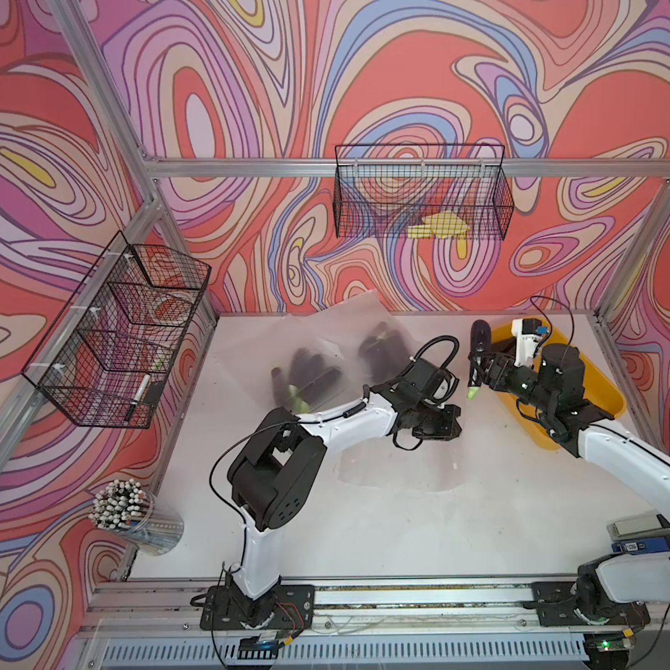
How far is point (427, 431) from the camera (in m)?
0.796
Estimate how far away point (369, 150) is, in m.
0.910
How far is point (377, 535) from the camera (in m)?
0.838
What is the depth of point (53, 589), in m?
0.676
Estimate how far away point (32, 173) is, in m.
0.643
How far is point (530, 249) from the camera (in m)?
1.110
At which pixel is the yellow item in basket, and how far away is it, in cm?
(441, 224), 92.7 cm
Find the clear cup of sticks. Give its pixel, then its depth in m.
(126, 507), 0.693 m
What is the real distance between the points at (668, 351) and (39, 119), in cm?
131.8
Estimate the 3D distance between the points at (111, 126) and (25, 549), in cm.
77.5
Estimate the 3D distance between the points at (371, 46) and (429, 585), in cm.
102.7
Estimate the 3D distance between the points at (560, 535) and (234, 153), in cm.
107.2
